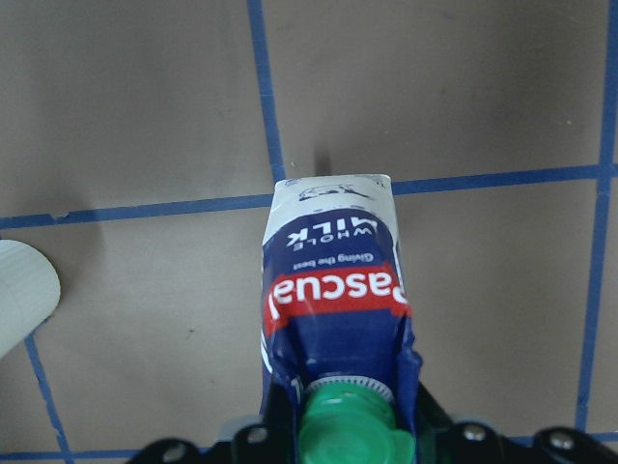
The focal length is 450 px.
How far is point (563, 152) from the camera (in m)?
0.321
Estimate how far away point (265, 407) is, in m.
0.134
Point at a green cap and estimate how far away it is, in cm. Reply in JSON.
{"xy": [349, 425], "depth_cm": 12.3}
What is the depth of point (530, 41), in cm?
30.0
